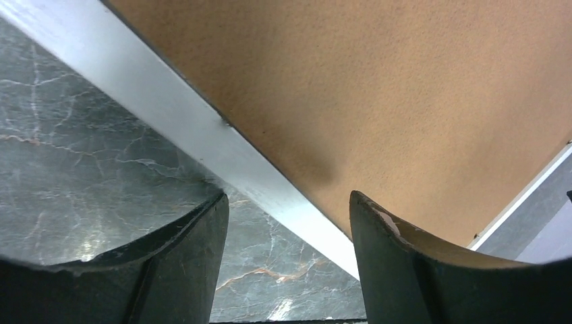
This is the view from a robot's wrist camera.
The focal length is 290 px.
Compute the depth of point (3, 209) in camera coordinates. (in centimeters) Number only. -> 10.4
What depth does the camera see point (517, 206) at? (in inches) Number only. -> 13.4
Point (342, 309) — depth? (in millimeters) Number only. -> 291
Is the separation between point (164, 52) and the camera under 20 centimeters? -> Yes
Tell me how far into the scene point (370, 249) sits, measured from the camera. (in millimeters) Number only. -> 109
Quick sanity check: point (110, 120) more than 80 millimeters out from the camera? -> Yes
